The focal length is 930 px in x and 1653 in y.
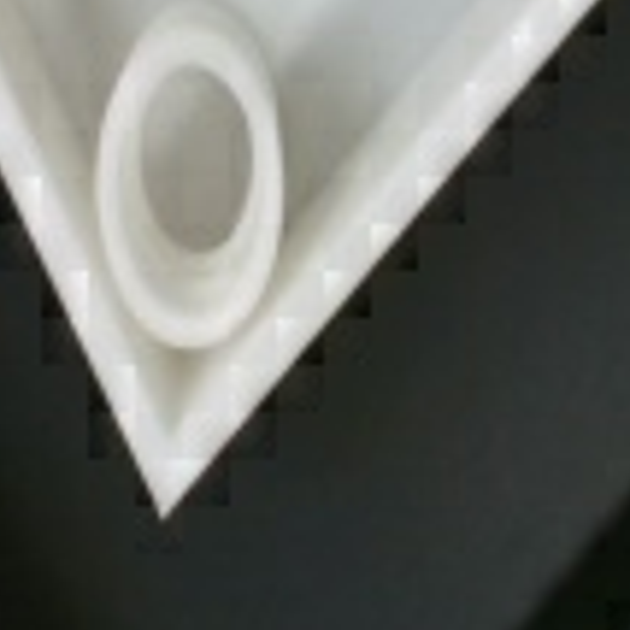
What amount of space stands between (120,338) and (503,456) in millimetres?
87

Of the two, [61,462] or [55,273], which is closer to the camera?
[55,273]

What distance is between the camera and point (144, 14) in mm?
181

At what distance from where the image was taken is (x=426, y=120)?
0.164 meters

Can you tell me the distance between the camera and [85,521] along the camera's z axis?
199mm

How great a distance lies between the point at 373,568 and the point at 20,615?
7.7cm

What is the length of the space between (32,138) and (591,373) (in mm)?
118

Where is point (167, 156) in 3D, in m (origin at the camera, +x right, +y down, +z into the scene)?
(-0.030, -0.018, 0.187)

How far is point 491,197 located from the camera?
0.192 meters

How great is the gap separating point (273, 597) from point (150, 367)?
0.053 m

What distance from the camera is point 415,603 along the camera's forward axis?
8.15 inches

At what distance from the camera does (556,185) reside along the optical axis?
192mm

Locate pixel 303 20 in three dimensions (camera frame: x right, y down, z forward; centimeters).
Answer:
(-0.2, -3.3, 18.3)

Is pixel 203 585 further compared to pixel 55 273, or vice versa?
pixel 203 585

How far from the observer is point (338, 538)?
0.203 metres

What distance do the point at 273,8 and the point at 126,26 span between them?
0.029 m

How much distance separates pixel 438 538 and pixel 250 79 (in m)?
0.079

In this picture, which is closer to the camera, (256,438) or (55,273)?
(55,273)

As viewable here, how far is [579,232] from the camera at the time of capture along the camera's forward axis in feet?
0.638

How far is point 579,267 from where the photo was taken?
19.6 centimetres

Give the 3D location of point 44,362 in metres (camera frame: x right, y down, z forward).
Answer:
(-0.056, 0.006, 0.192)
